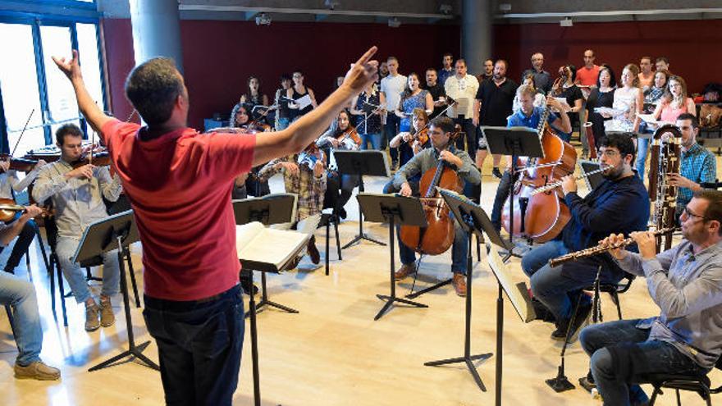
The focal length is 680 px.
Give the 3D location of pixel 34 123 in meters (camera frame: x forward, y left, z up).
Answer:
(9.84, 4.72, 1.15)

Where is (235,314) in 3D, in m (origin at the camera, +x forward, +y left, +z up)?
(2.29, 0.42, -0.37)

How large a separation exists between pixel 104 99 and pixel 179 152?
990cm

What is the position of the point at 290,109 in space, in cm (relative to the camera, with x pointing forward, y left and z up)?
(1102, 115, 151)

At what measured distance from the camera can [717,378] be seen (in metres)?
4.17

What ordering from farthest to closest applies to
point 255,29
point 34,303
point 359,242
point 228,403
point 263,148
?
point 255,29, point 359,242, point 34,303, point 228,403, point 263,148

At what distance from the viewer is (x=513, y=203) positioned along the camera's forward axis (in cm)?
620

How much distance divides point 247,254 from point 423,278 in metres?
3.29

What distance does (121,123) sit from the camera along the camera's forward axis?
2332 millimetres

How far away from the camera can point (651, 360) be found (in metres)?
3.15

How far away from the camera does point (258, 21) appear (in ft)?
42.1

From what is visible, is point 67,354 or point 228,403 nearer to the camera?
point 228,403

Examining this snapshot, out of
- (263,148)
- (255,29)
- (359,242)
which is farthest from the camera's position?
(255,29)

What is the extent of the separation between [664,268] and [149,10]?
27.6 feet

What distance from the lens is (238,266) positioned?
2.32 metres

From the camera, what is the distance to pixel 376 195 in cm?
501

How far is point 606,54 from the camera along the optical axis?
15.1 m

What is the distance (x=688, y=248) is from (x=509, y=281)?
0.89 meters

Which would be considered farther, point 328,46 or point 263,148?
point 328,46

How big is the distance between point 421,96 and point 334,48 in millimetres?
5600

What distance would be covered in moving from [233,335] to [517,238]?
16.5 feet

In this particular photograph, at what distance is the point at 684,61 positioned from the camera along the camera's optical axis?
1459cm

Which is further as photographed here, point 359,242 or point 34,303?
point 359,242
